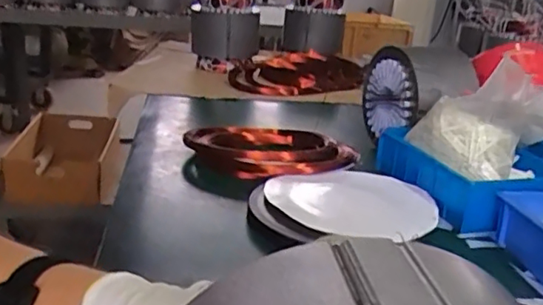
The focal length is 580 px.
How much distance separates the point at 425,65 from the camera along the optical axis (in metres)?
0.810

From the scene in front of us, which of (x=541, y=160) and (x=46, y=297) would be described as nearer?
(x=46, y=297)

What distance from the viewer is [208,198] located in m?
0.672

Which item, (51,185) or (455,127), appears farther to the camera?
(51,185)

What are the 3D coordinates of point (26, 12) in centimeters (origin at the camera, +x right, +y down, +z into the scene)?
(-74.6, -42.6, 176.1)

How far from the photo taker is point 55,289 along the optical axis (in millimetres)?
339

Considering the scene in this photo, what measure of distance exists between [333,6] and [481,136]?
884mm

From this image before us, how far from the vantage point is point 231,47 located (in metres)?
1.342

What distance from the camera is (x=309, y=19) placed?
1.505m

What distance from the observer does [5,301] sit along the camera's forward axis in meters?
0.343

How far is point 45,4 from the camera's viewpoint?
173.2 cm

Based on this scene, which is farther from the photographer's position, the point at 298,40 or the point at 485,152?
the point at 298,40

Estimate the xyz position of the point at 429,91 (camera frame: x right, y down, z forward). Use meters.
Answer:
(0.216, -0.084, 0.793)

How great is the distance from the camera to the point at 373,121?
2.974ft

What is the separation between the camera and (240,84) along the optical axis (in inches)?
49.59

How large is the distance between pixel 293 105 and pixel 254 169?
46.8 cm

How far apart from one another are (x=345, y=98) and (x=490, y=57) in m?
0.345

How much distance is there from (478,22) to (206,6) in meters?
0.728

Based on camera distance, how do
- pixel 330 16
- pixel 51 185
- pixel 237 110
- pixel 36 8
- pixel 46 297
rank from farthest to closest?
1. pixel 51 185
2. pixel 36 8
3. pixel 330 16
4. pixel 237 110
5. pixel 46 297

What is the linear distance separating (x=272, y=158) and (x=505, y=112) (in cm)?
29.1

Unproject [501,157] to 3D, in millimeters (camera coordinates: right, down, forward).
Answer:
(266, 6, 668)

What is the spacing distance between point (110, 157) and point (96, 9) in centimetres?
85.6

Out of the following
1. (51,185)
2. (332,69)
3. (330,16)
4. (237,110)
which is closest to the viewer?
(237,110)
